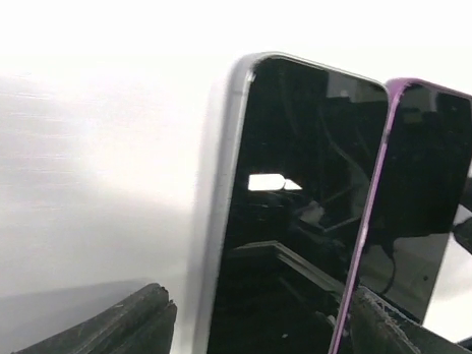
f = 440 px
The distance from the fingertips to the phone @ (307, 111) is 7 cm.
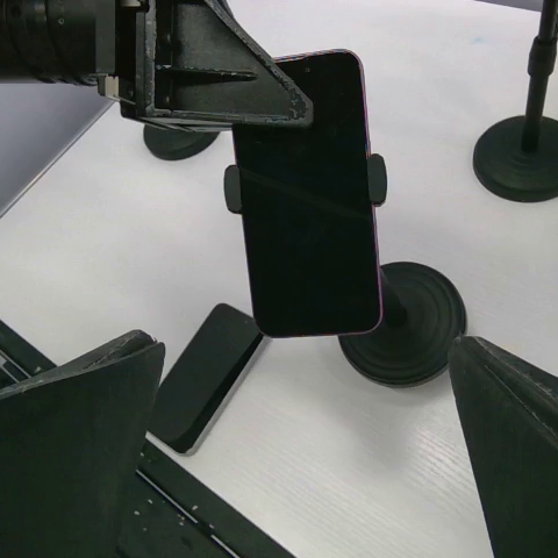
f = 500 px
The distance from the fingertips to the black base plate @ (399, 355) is 32 cm.
